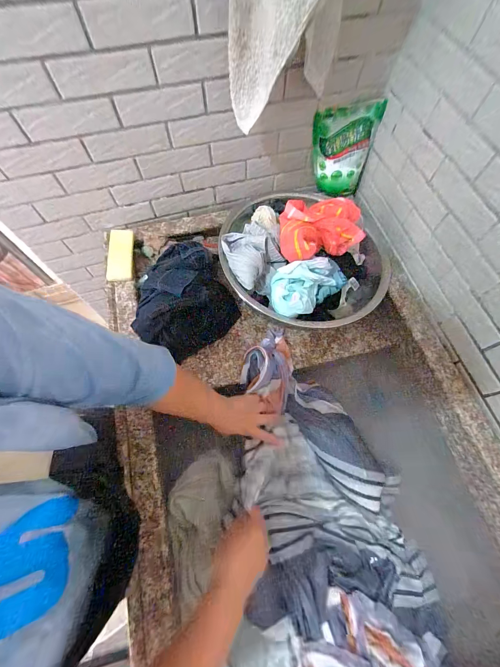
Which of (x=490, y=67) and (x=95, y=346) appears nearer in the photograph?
(x=95, y=346)

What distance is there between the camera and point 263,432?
551 mm

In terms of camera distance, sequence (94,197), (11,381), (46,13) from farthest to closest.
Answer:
(94,197), (46,13), (11,381)

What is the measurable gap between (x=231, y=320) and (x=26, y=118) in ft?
1.532

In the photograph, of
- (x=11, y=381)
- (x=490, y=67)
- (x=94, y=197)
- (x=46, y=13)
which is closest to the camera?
(x=11, y=381)

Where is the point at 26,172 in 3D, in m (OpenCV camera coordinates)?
(-0.403, -0.289, 0.491)

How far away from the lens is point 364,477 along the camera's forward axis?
1.715 ft

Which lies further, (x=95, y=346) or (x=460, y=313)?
(x=460, y=313)

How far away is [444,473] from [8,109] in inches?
38.87

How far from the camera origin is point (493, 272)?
1.402ft

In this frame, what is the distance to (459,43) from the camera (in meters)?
0.416

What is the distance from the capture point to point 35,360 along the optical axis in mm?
227

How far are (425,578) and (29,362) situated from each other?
27.43 inches

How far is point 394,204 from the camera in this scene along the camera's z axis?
0.604 metres

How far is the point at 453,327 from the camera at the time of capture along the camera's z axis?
0.517m

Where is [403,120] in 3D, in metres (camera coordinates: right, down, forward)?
(0.307, -0.424, 0.544)

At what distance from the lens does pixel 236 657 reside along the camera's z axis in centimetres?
42.6

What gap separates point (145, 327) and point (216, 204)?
0.366 m

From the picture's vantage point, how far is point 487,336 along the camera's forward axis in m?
0.463

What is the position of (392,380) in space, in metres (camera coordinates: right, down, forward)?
(0.299, 0.099, 0.570)

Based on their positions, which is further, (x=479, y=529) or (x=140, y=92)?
(x=479, y=529)

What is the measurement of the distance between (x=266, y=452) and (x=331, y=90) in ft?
2.407

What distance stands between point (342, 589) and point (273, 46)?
84.6 centimetres
